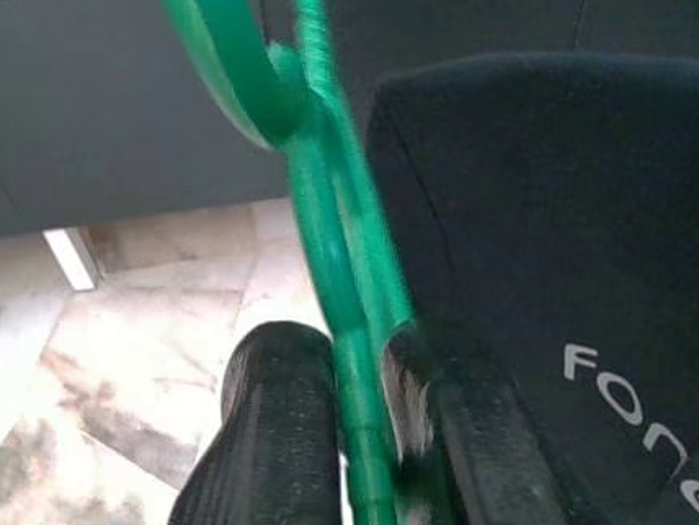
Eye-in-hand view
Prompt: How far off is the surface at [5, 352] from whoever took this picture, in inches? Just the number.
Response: 42.2

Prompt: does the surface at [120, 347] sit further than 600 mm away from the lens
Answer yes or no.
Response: Yes.

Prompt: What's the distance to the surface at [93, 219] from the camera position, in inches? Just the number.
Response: 37.3

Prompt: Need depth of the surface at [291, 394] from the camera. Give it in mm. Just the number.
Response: 72

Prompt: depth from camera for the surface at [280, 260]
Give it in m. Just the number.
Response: 1.162

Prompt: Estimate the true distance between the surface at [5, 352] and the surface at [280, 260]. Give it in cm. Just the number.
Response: 48.4

